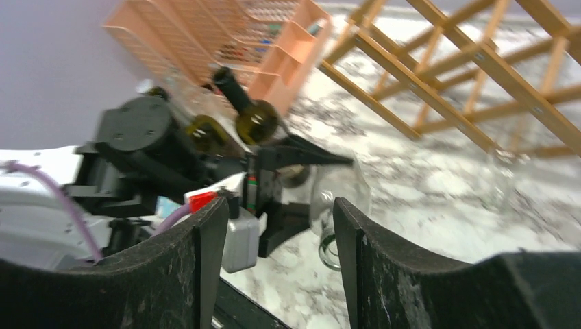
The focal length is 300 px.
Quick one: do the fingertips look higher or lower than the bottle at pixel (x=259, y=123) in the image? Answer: Lower
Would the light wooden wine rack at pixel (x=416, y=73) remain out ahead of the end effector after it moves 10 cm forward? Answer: Yes
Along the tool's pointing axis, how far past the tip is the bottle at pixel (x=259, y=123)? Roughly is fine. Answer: 25 cm
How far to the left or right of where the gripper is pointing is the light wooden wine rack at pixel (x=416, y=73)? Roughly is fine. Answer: Right by 18 cm
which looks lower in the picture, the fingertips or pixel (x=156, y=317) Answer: Pixel (x=156, y=317)
